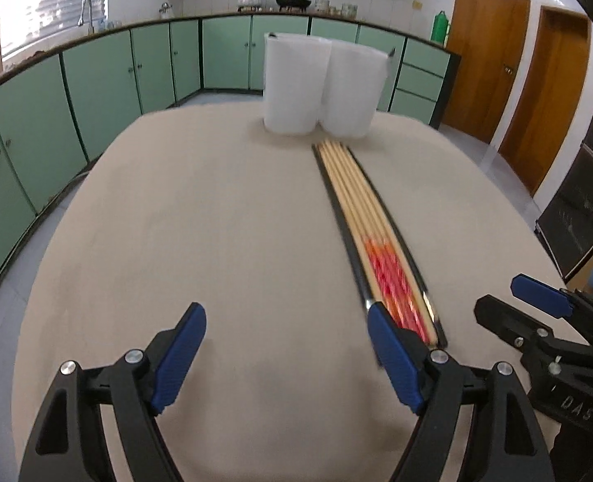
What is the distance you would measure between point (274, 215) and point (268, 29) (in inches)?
82.20

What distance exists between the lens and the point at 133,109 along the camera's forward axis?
46.68 inches

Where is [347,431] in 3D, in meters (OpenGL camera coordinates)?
(0.027, -0.097, -0.100)

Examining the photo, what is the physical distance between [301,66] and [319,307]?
238 mm

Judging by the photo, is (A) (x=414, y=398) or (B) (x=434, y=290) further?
(B) (x=434, y=290)

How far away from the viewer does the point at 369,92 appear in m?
0.262

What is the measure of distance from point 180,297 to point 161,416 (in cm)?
7.4

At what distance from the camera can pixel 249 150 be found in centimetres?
25.8

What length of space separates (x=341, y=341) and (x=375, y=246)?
0.078m

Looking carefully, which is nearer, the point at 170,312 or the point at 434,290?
the point at 170,312

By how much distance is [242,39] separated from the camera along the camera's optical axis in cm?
155.2

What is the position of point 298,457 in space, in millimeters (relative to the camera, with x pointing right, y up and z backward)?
(2, -105, -90)

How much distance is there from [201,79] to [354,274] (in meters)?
2.437

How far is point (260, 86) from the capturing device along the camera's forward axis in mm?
1875

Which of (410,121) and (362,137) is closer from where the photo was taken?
(362,137)

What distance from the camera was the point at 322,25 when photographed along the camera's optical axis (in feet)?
4.531

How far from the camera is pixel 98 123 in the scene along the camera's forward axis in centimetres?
96.3

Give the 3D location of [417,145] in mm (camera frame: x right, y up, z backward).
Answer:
(181, 142, -328)

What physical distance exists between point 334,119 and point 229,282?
0.803ft

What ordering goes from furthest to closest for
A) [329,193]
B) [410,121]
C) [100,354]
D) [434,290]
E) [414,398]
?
[410,121], [329,193], [434,290], [100,354], [414,398]

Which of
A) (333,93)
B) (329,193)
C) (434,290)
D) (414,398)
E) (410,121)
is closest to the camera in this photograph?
(414,398)

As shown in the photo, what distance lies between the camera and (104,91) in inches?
35.61

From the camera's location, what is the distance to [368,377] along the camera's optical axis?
121mm
